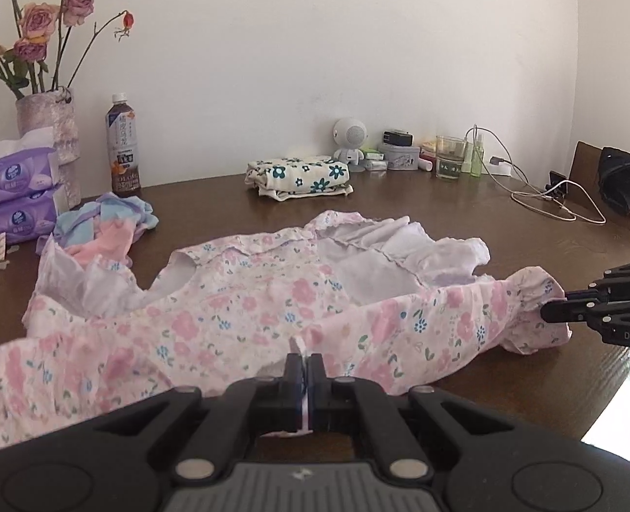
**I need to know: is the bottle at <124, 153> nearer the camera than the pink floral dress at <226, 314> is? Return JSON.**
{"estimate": false}

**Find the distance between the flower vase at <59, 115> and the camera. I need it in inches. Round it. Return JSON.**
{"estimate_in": 20}

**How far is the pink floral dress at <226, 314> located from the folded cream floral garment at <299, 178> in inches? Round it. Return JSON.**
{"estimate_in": 15}

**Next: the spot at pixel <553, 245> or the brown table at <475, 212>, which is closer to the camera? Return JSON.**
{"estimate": "spot at pixel <553, 245>"}

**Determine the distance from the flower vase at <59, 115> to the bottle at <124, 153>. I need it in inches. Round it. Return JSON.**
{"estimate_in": 6}

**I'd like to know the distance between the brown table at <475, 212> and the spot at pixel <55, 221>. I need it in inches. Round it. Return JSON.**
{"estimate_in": 29}

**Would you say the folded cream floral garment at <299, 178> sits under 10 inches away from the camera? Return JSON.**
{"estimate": false}

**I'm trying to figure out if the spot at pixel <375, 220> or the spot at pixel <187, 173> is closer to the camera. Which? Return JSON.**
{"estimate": "spot at pixel <375, 220>"}

